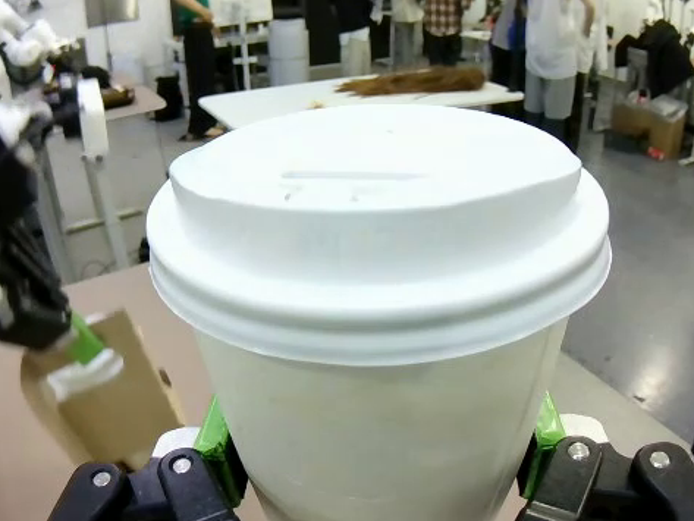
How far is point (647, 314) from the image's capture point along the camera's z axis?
2.205 metres

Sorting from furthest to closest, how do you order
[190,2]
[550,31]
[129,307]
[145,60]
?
[145,60]
[190,2]
[550,31]
[129,307]

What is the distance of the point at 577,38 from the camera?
2.754 m

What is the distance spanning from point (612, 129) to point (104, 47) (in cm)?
551.8

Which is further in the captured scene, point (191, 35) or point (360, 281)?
point (191, 35)

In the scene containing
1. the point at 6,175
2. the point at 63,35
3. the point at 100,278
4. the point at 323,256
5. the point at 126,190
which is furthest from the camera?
the point at 63,35

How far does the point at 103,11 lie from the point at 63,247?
14.767ft

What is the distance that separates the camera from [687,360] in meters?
1.925

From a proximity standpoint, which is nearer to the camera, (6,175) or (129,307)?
(6,175)

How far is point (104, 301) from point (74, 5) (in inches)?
228.81

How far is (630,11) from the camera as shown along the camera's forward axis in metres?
5.119

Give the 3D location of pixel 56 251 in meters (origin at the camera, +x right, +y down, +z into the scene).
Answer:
(-1.228, -0.028, 2.040)

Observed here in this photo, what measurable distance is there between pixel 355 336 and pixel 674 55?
4.634 meters

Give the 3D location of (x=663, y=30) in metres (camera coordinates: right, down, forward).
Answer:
(2.553, -1.826, 3.491)

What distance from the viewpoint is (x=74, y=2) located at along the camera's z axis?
16.486ft

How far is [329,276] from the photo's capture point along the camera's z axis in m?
0.068

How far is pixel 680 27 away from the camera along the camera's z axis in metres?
4.219

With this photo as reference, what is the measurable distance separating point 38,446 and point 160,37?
6251 millimetres

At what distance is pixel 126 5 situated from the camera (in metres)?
5.388

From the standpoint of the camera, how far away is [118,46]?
18.202 ft

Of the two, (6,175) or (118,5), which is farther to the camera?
(118,5)

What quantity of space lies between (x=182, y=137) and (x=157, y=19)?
7.988 ft

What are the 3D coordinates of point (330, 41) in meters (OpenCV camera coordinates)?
(-0.198, -2.646, 6.135)
